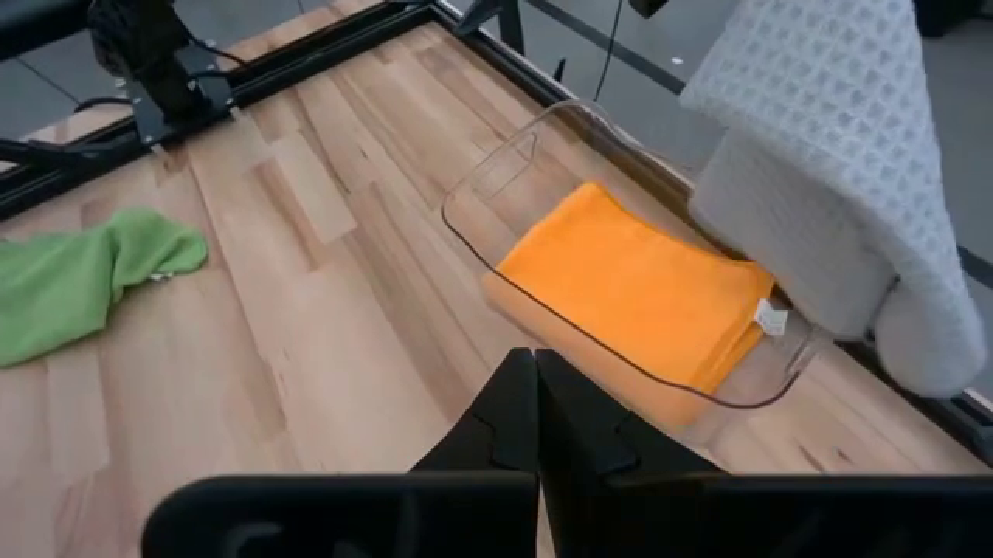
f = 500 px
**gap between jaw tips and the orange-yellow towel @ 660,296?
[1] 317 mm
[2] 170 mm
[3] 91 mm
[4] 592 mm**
1

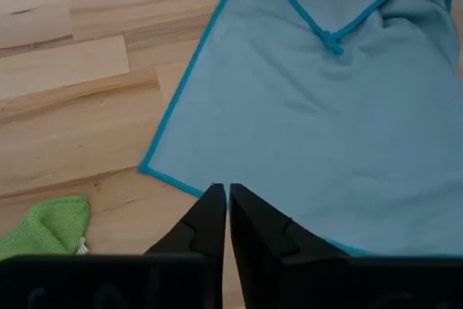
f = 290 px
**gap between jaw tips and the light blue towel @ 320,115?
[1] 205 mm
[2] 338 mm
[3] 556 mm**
1

